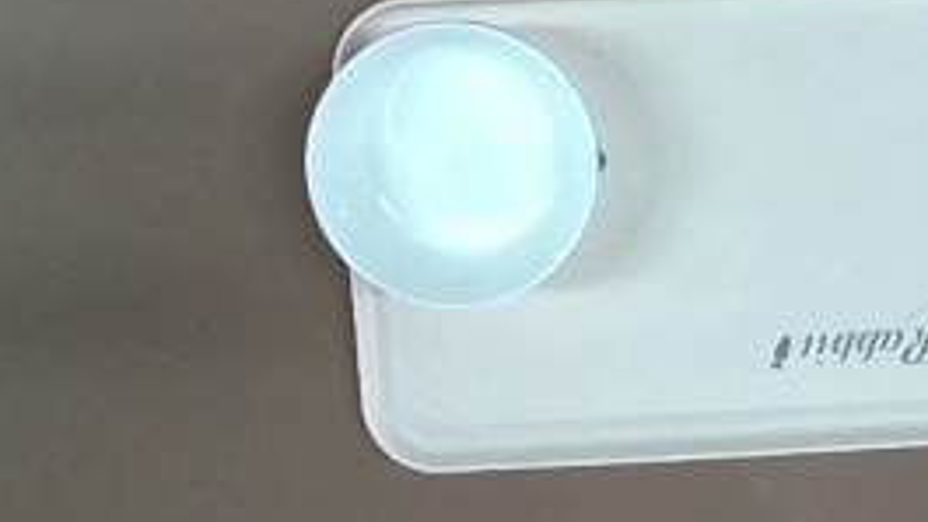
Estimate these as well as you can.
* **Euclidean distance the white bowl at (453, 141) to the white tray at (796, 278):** 16.9 cm
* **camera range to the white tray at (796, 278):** 62.1 cm
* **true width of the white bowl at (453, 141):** 12.0 cm
